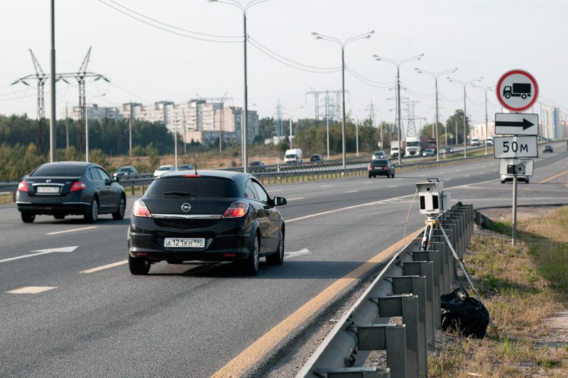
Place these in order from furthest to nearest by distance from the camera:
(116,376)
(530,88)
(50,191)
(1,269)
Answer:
(50,191) > (530,88) > (1,269) > (116,376)

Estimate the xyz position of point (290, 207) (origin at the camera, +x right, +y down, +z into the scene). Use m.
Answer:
(0.22, 0.60, 30.61)

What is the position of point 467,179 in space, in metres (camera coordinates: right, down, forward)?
(11.93, -0.60, 61.06)

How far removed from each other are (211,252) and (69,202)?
1097 cm

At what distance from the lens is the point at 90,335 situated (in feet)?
26.0

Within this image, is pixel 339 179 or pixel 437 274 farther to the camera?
pixel 339 179

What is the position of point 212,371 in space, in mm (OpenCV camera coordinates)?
(-500, 1284, 6586)

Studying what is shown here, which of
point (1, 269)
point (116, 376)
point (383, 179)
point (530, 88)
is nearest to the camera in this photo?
point (116, 376)

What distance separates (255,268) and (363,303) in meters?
7.08

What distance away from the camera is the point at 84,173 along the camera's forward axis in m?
22.8

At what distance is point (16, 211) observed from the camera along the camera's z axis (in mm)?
28531

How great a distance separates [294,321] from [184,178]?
13.7 ft

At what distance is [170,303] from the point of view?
9844 mm

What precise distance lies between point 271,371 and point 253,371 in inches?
5.9

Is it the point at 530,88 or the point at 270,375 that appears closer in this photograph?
the point at 270,375

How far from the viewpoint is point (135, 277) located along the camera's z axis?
40.0ft

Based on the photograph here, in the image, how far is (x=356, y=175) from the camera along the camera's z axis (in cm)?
7838

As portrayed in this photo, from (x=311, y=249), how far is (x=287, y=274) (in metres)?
3.75

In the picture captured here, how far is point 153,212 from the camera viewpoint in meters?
12.2

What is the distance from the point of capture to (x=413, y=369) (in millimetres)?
5484

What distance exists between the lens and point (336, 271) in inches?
520

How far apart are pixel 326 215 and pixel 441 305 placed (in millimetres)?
17981

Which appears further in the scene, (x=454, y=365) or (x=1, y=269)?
(x=1, y=269)
